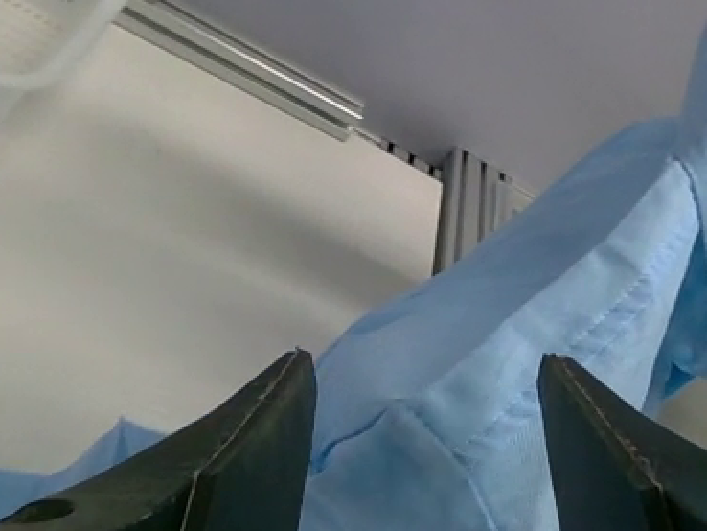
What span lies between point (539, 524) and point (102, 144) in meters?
0.582

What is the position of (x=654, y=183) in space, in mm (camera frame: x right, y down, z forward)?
(94, -26, 224)

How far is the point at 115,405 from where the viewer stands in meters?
0.539

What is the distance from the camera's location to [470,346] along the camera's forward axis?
0.194 meters

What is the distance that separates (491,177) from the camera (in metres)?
0.962

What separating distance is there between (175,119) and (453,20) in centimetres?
32.3

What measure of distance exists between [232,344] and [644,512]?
55.9cm

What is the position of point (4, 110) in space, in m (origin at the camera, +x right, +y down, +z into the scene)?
(-0.257, -0.115, 0.583)

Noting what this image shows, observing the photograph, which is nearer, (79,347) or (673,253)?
(673,253)

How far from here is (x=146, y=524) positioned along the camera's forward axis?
6.7 centimetres

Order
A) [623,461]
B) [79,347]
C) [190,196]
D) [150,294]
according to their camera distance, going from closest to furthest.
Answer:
[623,461], [79,347], [150,294], [190,196]

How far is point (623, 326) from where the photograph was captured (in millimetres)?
209

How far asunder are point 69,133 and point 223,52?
20.3cm

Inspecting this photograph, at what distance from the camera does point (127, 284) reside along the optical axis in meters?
0.604

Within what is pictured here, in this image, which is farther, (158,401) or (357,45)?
(357,45)

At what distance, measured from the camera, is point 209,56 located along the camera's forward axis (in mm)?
806

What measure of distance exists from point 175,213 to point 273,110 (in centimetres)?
20.8

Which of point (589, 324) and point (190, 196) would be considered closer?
point (589, 324)

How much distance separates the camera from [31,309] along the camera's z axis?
0.554 meters

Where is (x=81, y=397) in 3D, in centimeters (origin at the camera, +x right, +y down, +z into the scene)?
(-18.4, 9.0, 53.1)

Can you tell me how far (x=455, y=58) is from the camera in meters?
0.859

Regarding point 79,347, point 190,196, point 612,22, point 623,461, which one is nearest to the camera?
point 623,461
